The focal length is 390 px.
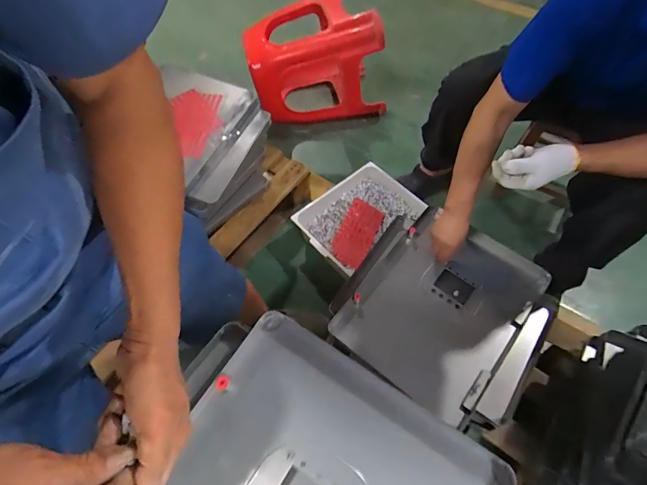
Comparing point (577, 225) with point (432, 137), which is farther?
point (432, 137)

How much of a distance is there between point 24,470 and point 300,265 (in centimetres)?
108.6

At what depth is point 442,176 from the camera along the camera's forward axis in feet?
4.248

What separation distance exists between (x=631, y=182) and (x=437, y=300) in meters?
0.460

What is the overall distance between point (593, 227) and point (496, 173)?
387 millimetres

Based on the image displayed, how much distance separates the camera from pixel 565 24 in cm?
72.1

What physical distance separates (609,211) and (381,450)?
0.752 meters

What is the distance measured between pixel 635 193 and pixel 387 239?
55.0cm

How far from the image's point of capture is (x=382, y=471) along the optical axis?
0.510 meters

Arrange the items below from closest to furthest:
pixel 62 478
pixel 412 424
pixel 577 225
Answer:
pixel 62 478 < pixel 412 424 < pixel 577 225

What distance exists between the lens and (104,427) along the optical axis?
303 mm

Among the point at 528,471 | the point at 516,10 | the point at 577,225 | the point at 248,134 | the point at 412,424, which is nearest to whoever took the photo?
the point at 412,424

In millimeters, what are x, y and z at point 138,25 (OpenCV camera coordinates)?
(-121, -143, 259)

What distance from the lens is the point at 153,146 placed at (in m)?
0.300

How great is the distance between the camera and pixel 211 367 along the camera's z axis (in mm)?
547

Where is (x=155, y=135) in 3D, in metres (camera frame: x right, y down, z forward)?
(-0.127, -0.081, 0.299)

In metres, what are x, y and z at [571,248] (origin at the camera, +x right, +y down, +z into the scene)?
(0.635, 0.015, 1.009)

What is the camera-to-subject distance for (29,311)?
11.32 inches

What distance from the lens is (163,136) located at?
11.92 inches

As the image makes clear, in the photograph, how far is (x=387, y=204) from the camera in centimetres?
132.5

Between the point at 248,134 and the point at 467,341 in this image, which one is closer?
the point at 467,341

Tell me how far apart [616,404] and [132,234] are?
1016mm

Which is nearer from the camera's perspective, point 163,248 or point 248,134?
point 163,248
